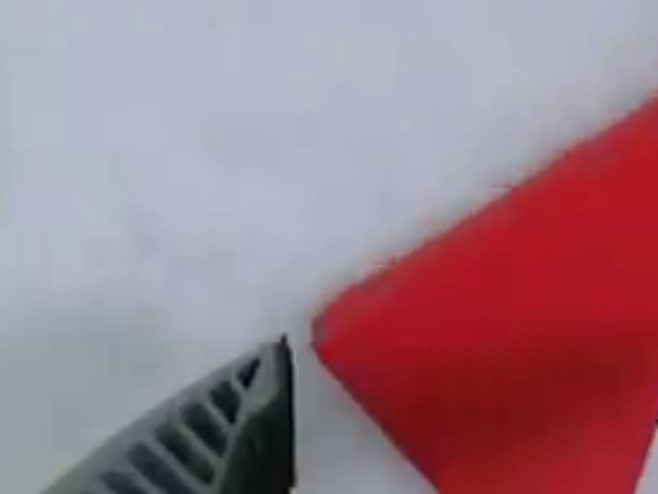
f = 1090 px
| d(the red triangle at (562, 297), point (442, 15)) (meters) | 0.041 |
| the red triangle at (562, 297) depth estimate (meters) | 0.146 |
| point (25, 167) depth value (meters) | 0.140 |
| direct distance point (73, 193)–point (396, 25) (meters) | 0.047 |
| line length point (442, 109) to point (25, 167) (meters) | 0.054 |
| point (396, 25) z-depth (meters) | 0.135 |
